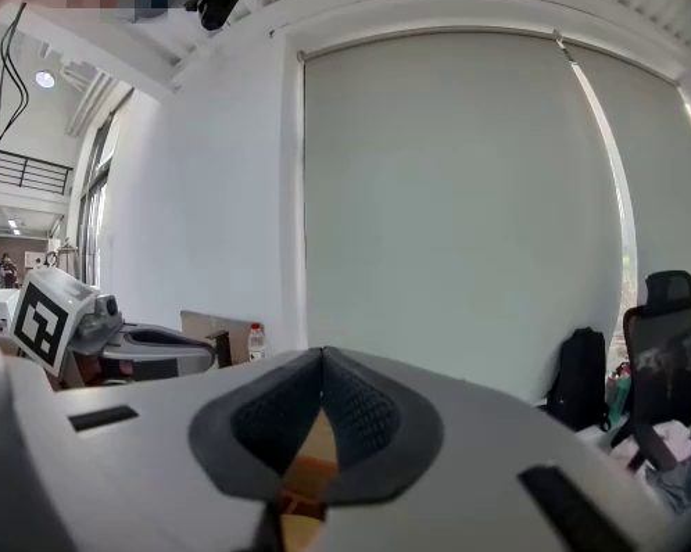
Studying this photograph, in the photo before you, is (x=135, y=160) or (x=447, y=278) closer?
(x=447, y=278)

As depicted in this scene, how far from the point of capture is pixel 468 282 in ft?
2.872

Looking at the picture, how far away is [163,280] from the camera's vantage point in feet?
3.428

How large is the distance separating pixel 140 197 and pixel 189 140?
66.9cm

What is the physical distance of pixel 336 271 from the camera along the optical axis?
98.0 cm

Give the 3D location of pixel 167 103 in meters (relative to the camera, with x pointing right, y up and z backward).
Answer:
(-1.480, 1.417, -1.017)

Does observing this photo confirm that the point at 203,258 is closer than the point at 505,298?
No

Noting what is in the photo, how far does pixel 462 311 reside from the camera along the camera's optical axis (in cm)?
88.8

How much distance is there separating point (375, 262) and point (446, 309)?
38.0 centimetres

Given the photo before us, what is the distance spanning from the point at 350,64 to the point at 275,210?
1029 millimetres

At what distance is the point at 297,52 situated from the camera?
878 mm

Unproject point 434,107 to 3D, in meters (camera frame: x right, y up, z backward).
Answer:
(0.476, 0.822, -0.819)

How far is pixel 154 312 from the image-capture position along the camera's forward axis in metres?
1.091

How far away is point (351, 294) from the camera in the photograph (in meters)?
0.971

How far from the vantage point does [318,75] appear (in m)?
0.922

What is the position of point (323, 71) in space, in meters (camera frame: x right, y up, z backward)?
(-0.099, 1.233, -0.913)

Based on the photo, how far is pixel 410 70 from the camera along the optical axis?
2.671 feet

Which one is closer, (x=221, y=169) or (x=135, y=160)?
(x=221, y=169)

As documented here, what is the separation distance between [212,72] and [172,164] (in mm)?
744

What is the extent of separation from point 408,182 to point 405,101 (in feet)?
1.497

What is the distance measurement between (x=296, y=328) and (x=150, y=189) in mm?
1461
